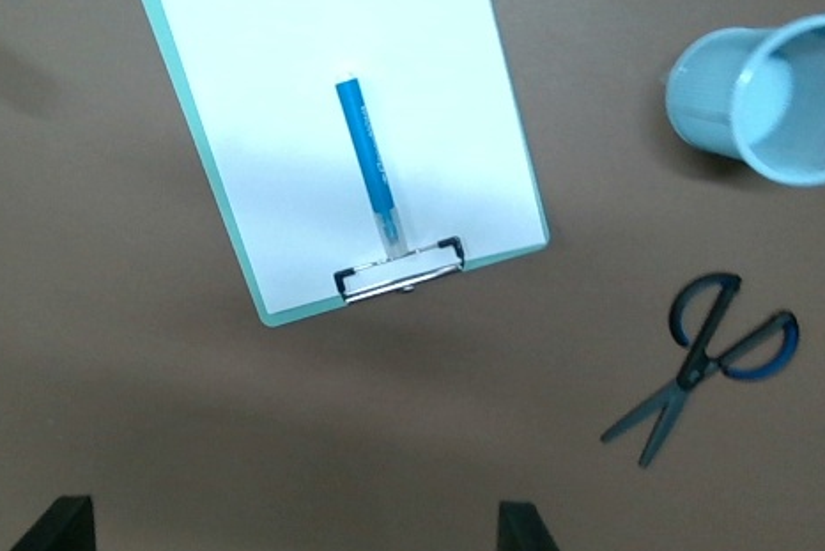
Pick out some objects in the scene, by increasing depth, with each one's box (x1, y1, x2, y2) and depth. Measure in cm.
1. blue marker: [336, 78, 409, 259]; 46.2 cm
2. scissors: [600, 273, 800, 468]; 52.0 cm

